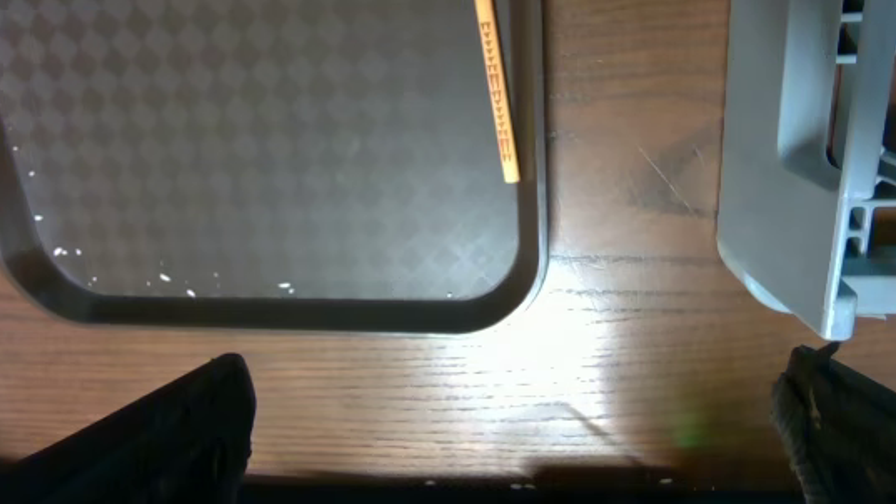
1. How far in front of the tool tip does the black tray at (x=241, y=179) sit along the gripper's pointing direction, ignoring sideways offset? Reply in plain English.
18 cm along the approach axis.
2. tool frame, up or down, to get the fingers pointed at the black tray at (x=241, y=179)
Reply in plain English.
Move the gripper down.
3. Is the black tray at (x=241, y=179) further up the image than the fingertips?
Yes.
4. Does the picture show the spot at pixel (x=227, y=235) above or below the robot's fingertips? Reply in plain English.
The spot at pixel (x=227, y=235) appears above the robot's fingertips in the picture.
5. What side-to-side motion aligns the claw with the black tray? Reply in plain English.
Best guess: 14 cm to the left.
